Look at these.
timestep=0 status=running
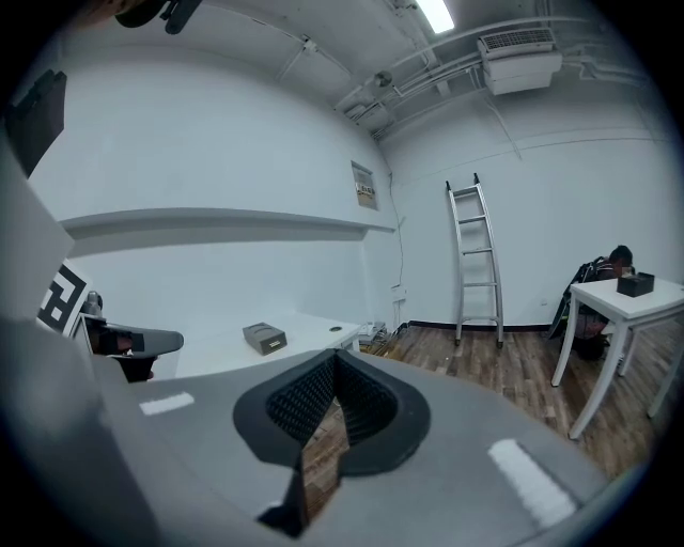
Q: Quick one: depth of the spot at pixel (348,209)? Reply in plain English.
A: Estimated at 1.50 metres.
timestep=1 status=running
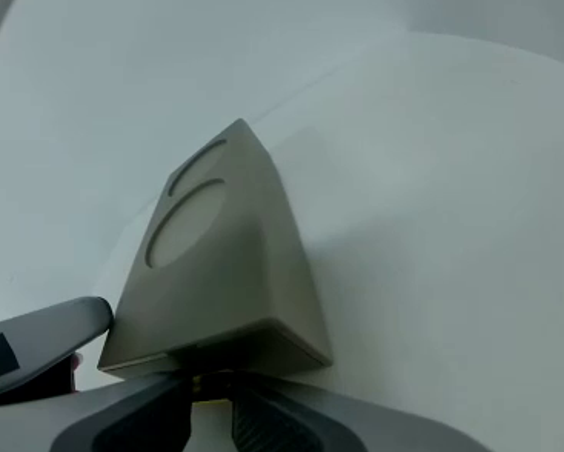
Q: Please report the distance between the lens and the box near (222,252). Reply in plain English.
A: Close to 0.11 metres.
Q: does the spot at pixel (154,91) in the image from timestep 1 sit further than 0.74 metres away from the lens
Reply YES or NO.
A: NO
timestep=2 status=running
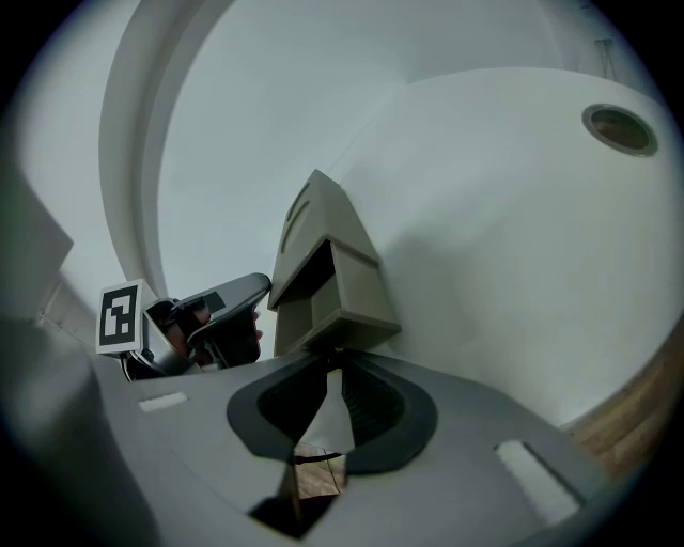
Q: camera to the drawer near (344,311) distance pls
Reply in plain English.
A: Around 0.10 metres.
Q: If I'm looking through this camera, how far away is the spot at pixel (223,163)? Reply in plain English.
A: About 0.38 metres from the camera.
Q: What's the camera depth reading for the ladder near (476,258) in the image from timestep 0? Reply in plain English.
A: Around 1.60 metres.
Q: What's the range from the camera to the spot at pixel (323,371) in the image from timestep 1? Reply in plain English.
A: About 0.11 metres from the camera.
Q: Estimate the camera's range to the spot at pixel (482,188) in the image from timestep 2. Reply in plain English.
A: Maybe 0.09 metres.
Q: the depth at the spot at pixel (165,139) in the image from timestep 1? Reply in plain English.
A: Roughly 0.44 metres from the viewpoint.
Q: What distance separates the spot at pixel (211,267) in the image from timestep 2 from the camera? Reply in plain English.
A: It's roughly 0.69 metres from the lens.
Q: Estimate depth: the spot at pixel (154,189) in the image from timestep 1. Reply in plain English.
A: Depth: 0.51 metres.
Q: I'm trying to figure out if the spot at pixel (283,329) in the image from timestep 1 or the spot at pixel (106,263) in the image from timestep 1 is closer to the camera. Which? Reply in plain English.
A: The spot at pixel (283,329) in the image from timestep 1 is nearer the lens.
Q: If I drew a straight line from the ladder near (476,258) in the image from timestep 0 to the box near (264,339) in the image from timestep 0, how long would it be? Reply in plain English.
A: I'd say 2.22 metres.
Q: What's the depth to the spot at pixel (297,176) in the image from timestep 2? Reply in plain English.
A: I'd say 0.46 metres.
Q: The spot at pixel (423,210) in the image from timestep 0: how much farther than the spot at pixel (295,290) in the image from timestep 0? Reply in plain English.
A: Roughly 0.78 metres.
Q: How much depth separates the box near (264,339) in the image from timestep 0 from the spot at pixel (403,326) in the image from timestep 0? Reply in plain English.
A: Around 1.66 metres, I think.
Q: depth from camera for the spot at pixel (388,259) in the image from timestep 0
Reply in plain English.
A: It's roughly 2.09 metres from the lens.
